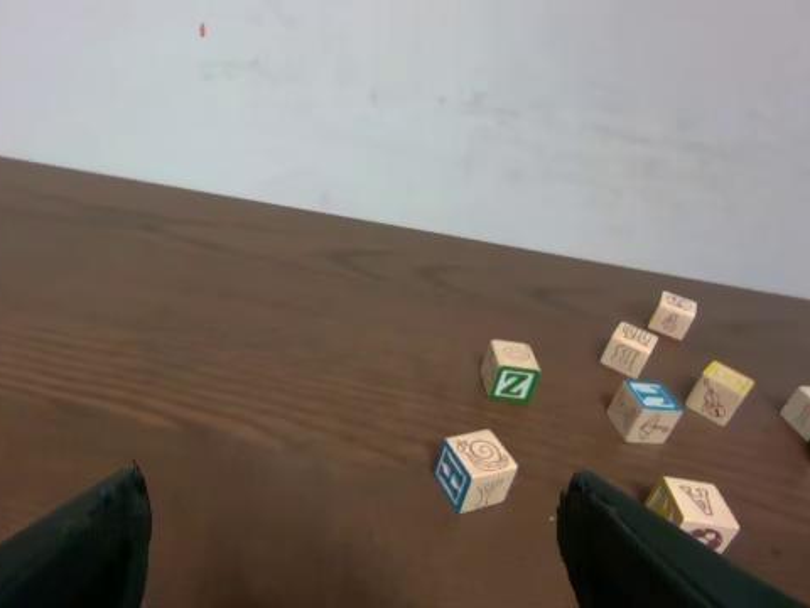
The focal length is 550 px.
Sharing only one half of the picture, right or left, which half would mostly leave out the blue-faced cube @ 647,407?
left

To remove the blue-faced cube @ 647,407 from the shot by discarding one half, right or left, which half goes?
right

